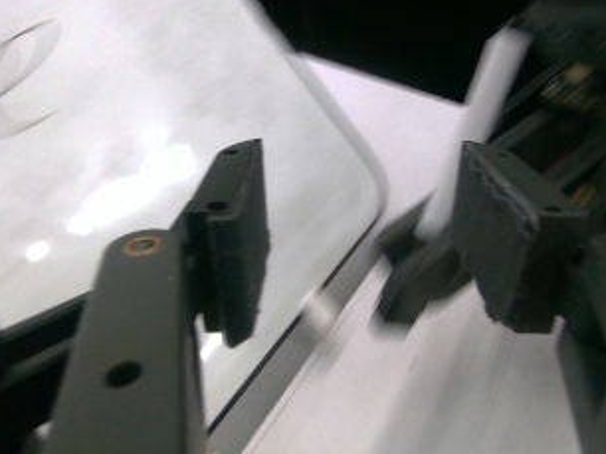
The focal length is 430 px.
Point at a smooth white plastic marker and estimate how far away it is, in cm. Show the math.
Position in the image: (505, 50)
Edge pixels: (424, 238), (513, 30)
Apparent size = sqrt((513 - 424)**2 + (238 - 30)**2) = 226 px
Actual size ~ 8.8 cm
Distance from the camera = focal length * actual size / apparent size = 430 * 8.8 / 226 = 16.7 cm
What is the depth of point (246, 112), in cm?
24.3
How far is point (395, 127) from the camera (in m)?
0.420
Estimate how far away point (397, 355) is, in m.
0.246
